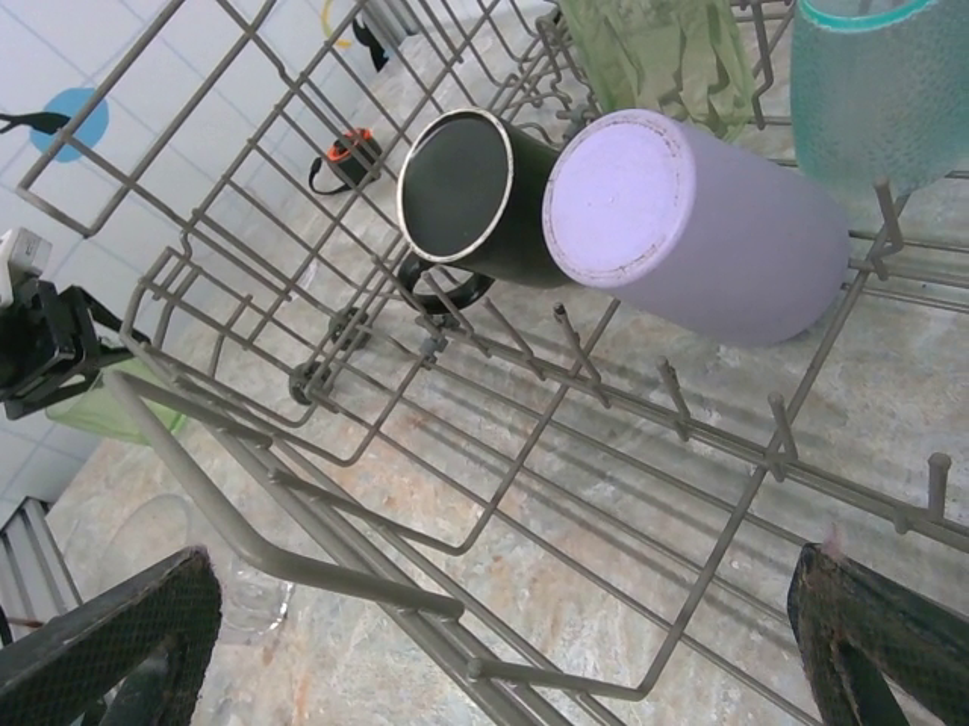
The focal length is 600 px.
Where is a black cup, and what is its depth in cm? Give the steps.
Position in the image: (468, 188)
Edges: (484, 111), (484, 274)
Apparent size = 274 − 111 = 163 px
Real size ≈ 8.0 cm
Distance = focal length × real size / apparent size = 600 × 8.0 / 163 = 29.4 cm
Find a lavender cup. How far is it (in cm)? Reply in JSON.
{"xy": [697, 229], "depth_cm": 18.5}
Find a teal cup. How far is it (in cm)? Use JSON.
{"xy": [886, 91], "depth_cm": 22.1}
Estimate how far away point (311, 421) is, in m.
0.47
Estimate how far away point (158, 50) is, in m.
0.62
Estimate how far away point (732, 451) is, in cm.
25.7
